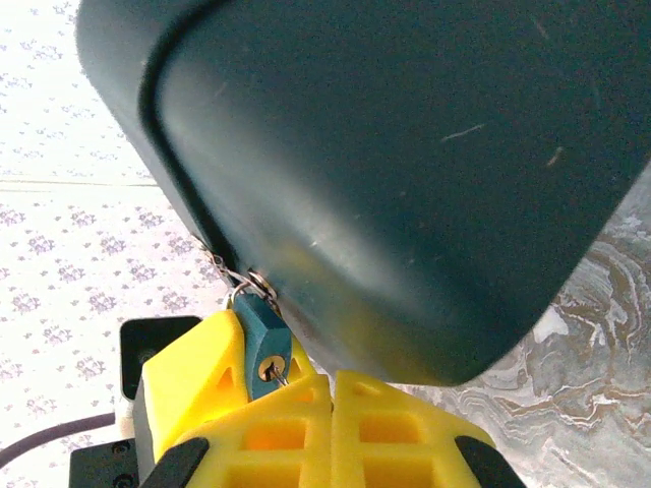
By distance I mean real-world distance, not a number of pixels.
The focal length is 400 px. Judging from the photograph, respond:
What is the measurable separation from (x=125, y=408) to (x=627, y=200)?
21.3 centimetres

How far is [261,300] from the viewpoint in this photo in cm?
12.0

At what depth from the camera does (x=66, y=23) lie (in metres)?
0.505

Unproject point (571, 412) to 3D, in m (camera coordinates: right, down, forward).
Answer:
(0.097, 0.067, 0.156)

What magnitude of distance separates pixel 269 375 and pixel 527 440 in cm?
14.3

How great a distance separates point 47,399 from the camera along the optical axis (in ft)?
2.145

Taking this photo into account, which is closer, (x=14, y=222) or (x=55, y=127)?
(x=55, y=127)

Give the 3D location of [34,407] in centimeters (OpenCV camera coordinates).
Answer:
(-48.1, 26.8, 64.6)

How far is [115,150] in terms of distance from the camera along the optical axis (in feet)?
2.407

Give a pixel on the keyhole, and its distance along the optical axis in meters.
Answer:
[269,368], 0.108 meters

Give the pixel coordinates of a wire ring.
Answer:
[249, 280]

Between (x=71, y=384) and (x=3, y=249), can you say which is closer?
(x=71, y=384)

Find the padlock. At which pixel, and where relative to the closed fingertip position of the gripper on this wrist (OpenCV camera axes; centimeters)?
(262, 340), offset (-1.8, -1.0, 1.2)

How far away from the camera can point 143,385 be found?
0.394ft

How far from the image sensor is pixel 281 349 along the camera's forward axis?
10.8 cm

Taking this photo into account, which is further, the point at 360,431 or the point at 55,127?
the point at 55,127

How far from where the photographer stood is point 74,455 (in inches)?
5.70

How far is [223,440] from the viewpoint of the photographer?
64mm

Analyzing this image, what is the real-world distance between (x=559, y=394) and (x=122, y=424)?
0.623ft

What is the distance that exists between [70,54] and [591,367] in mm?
678
